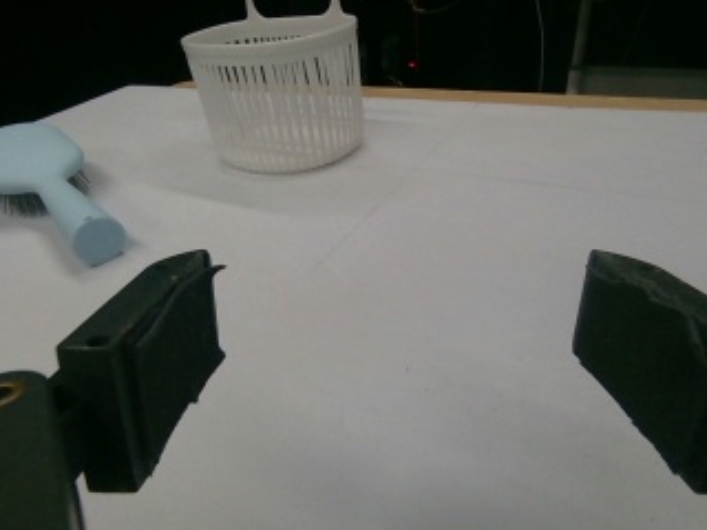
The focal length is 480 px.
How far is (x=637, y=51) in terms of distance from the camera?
4.715ft

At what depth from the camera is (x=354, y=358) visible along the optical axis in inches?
7.93

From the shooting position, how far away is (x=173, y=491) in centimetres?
16.2

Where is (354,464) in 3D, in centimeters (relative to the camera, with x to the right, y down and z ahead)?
(0.0, 6.8, 16.2)

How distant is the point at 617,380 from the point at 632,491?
0.082m

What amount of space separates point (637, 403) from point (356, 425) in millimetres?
110

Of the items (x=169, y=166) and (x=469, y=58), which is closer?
(x=169, y=166)

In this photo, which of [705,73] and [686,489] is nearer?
[686,489]

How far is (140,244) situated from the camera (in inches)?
12.02

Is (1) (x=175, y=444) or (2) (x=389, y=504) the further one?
(1) (x=175, y=444)

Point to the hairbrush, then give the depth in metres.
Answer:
(45, 182), 0.331 metres

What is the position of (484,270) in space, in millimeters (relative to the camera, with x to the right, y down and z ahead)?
(66, 3, 240)

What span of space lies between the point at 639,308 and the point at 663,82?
1.742 meters

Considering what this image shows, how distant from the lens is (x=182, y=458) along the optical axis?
172 millimetres

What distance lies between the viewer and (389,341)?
208 millimetres

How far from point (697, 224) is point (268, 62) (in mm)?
266

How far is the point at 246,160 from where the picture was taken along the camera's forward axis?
0.368m

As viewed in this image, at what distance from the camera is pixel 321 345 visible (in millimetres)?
210

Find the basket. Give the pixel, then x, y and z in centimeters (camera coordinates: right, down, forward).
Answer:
[281,93], at (-4.8, -11.5, 32.2)
